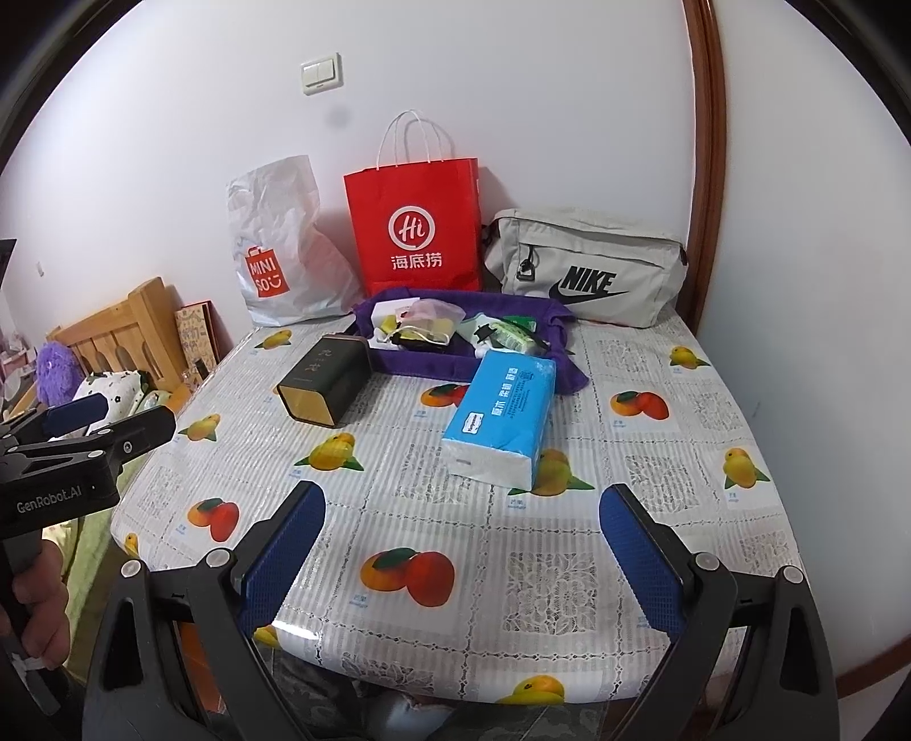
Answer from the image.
If you need the longer item, which of the blue tissue pack or the grey Nike bag at x=612, y=271 should you not choose?
Answer:
the blue tissue pack
Suppose the length of the blue tissue pack minus the length of the grey Nike bag at x=612, y=271 came out below zero. Must something have gone wrong?
Answer:
no
